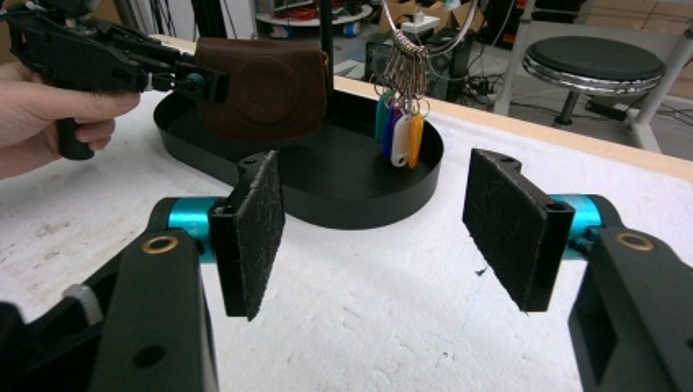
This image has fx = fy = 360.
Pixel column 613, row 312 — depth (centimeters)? Roughly 6.2 centimeters
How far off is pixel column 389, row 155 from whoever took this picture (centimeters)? Roughly 31.5 centimeters
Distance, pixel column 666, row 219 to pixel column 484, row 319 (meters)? Roughly 0.183 meters
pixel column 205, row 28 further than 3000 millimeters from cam No
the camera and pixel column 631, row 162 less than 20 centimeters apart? No
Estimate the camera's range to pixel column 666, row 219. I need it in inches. Roughly 10.6 inches
